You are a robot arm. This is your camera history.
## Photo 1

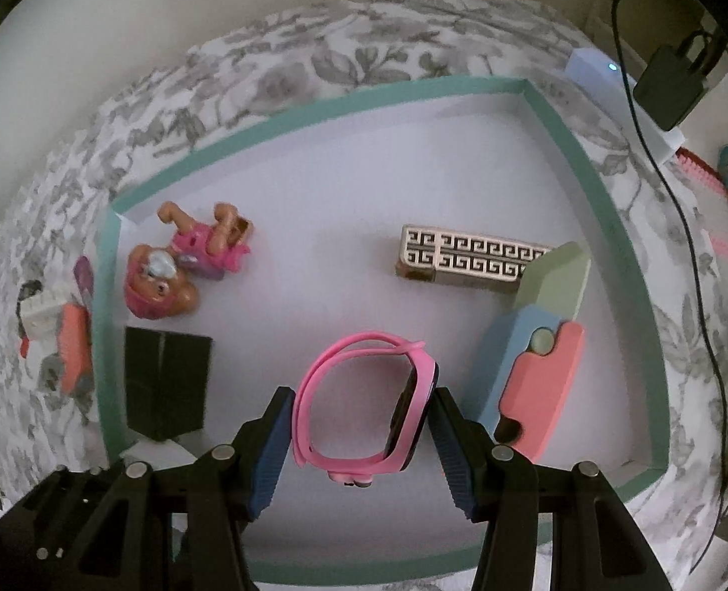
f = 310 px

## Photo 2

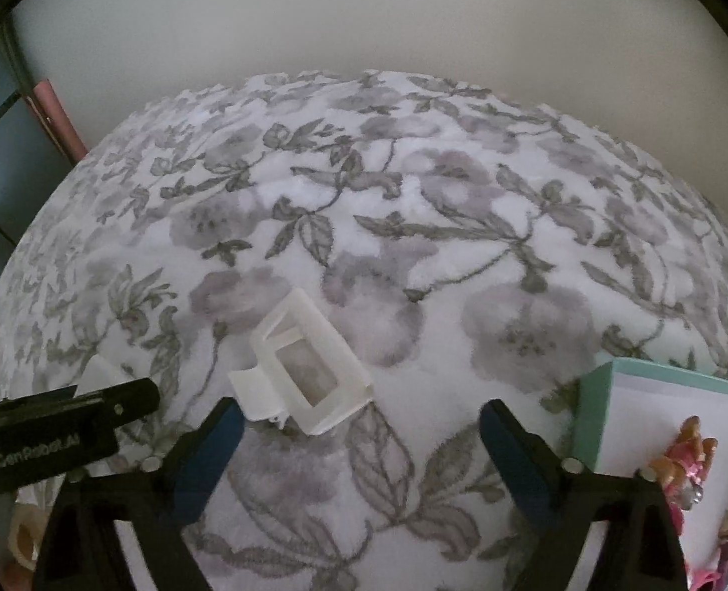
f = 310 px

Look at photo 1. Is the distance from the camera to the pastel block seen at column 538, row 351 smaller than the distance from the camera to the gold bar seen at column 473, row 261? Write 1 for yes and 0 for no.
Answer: 1
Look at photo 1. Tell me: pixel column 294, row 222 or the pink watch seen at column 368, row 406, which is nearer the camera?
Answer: The pink watch seen at column 368, row 406
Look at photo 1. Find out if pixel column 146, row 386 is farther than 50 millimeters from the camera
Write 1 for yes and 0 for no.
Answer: 1
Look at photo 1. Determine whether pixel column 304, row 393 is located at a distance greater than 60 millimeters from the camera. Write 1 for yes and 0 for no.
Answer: 1
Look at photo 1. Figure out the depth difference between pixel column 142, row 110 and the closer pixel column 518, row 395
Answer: 135 millimeters
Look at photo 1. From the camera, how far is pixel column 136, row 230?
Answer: 178 millimeters
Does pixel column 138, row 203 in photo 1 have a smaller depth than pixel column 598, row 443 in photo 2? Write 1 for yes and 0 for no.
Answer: 0
